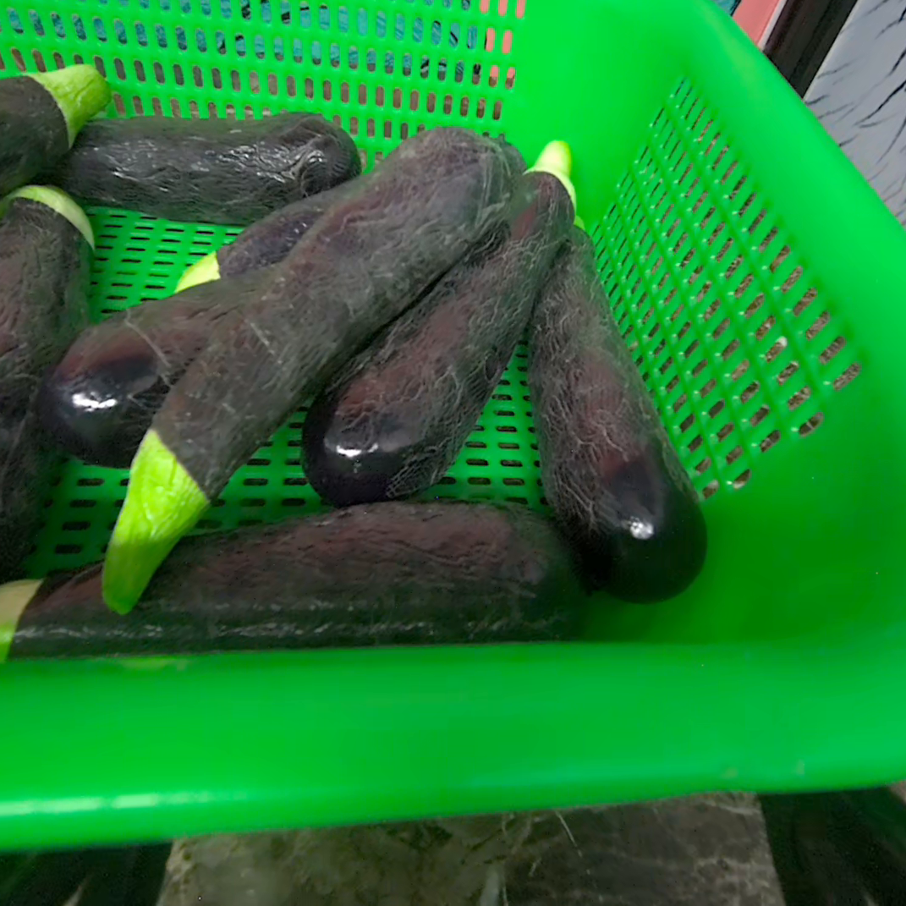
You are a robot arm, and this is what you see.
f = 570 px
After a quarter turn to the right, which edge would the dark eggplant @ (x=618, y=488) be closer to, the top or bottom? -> bottom
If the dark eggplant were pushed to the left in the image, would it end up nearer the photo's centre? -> yes
